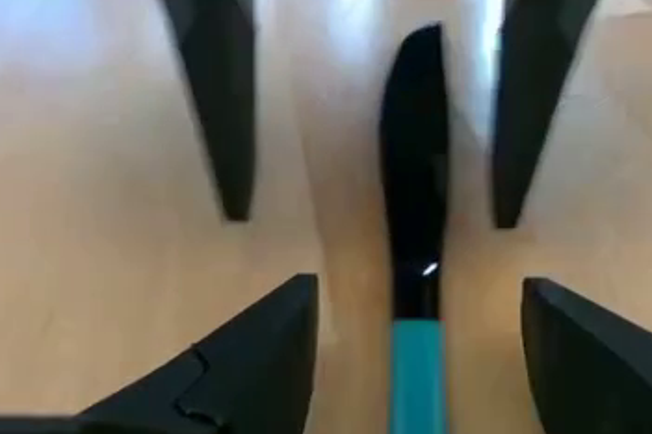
The distance from the fingertips to the blue handle near (413,414) is two centimetres.
